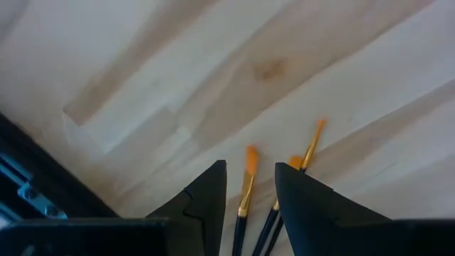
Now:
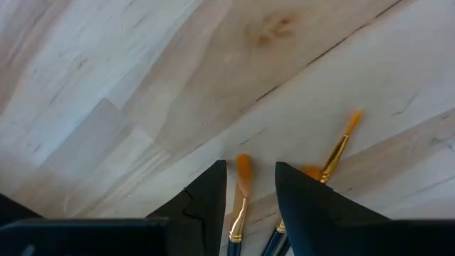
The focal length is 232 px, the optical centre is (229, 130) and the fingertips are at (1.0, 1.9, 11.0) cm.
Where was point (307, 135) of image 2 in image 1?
[292, 134]
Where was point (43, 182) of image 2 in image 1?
[104, 166]
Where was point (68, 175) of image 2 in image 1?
[125, 160]
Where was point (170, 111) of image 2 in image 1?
[205, 116]
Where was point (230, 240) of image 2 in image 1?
[238, 216]
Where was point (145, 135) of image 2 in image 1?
[187, 132]
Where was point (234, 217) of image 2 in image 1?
[243, 196]
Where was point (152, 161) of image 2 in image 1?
[188, 151]
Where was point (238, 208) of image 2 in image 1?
[247, 187]
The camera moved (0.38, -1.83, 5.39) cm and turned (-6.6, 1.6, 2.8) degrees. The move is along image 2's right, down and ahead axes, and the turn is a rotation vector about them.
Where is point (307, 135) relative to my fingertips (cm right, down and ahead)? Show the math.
Same point in image 1: (292, 134)
Lens distortion: small
Without the rotation = (292, 134) rotated by (6.6, -1.6, -2.8) degrees = (285, 104)
Parallax in y = 104 - 135 = -31 px
Pixels from centre = 104 - 130 = -26 px
Depth = (focal length * move down - pixels from centre * move ahead) / parallax = (232 * (-1.83) - (-26) * 5.39) / (-31) = (-424.56 - (-140.14)) / (-31) = -284.42 / (-31) = 9.2 cm
Right of the camera = (x - centre x) * depth / focal length = (307 - 229) * 9.2 / 232 = 3.1 cm
Down from the camera = (y - centre y) * depth / focal length = (135 - 130) * 9.2 / 232 = 0.2 cm
Offset = (right, down, depth) - fingertips = (3.1, 0.2, 9.2) - (1.0, 1.9, 11.0) = (2.1, -1.7, -1.8) cm
Between the fingers? no
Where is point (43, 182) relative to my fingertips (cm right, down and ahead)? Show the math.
Same point in image 1: (104, 166)
Lens distortion: small
Without the rotation = (104, 166) rotated by (6.6, -1.6, -2.8) degrees = (98, 146)
Parallax in x = 98 - 43 = 55 px
Pixels from centre = 98 - 229 = -131 px
Depth = (focal length * move right - pixels from centre * move ahead) / parallax = (232 * 0.38 - (-131) * 5.39) / 55 = (88.16 - (-706.09)) / 55 = 794.25 / 55 = 14.4 cm
Right of the camera: about -11.8 cm
Down from the camera: about 3.3 cm
Offset = (right, down, depth) - fingertips = (-11.8, 3.3, 14.4) - (1.0, 1.9, 11.0) = (-12.8, 1.4, 3.4) cm
Between the fingers? no
